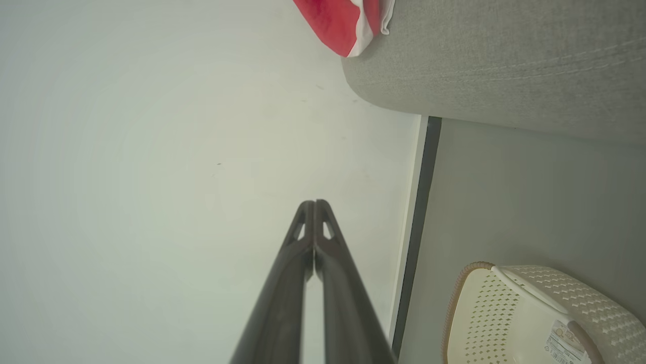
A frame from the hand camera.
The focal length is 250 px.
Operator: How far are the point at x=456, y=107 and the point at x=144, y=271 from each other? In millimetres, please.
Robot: 771 mm
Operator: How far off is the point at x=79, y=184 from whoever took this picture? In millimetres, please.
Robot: 534 mm
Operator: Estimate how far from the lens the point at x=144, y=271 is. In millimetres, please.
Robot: 633 mm
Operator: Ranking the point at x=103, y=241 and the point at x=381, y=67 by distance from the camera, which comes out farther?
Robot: the point at x=103, y=241
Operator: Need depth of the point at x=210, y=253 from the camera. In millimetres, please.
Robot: 654 mm
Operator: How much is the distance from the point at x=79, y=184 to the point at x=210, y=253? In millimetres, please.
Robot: 328 mm
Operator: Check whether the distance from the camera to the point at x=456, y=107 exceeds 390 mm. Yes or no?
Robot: no
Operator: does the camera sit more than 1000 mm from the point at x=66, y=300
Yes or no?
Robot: no
